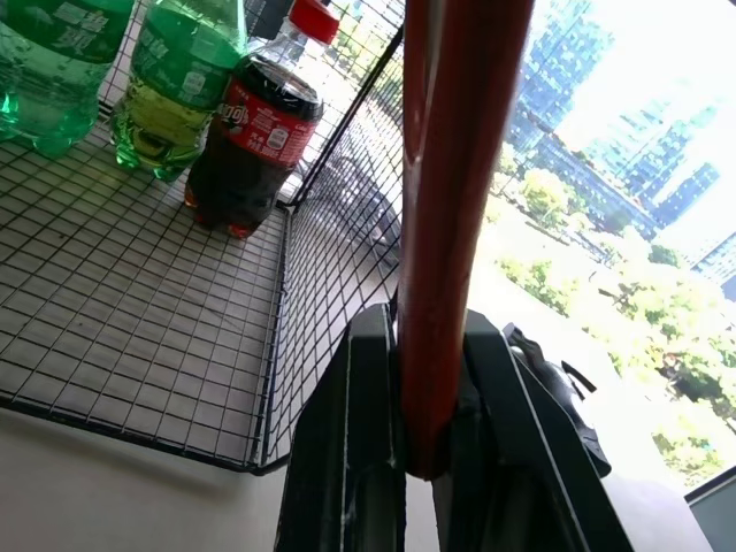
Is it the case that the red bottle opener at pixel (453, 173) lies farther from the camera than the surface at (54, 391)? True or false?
False
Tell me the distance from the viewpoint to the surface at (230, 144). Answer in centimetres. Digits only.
27.2
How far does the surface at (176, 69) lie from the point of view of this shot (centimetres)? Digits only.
25.9
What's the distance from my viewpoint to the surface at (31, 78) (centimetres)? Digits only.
23.3
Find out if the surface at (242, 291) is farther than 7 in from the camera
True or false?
True
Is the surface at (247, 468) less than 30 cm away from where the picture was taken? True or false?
True
